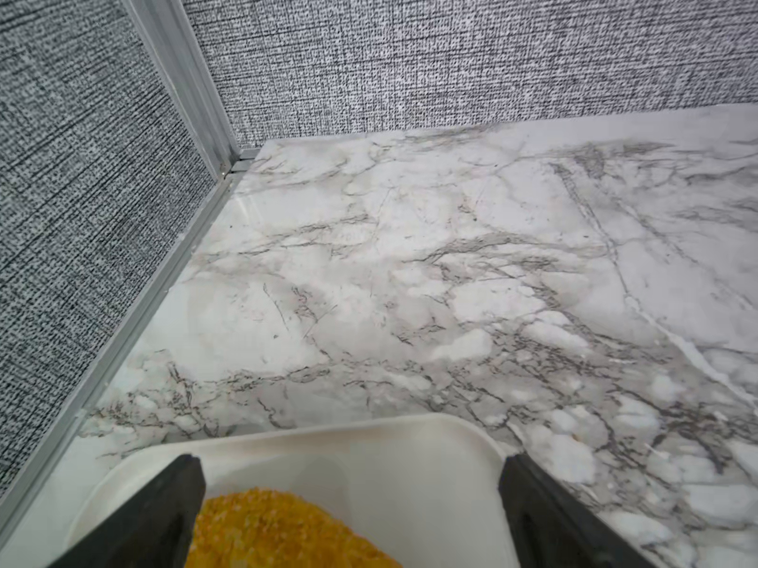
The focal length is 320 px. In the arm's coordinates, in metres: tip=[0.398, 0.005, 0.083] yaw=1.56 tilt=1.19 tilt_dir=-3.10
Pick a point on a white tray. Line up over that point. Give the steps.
White tray: at (402, 476)
Where the gripper would land: (366, 511)
Offset right in the image ≈ 0.019 m
Offset up in the image ≈ 0.013 m
Image right, in the arm's axes = (cos(yaw), sin(yaw)) = (cos(1.56), sin(1.56)) = (0.011, 1.000)
Image up, in the arm's axes = (-sin(yaw), cos(yaw)) = (-1.000, 0.011)
Move = offset right × image right + offset up × image up = 0.019 × (0.011, 1.000) + 0.013 × (-1.000, 0.011) = (-0.013, 0.019) m
New position = tip + move = (0.398, 0.005) + (-0.013, 0.019) = (0.385, 0.024) m
Distance to move = √((-0.013)² + 0.019²) = 0.023 m
Lined up before moving (within 0.02 m)? 0.023 ≥ 0.02, so no
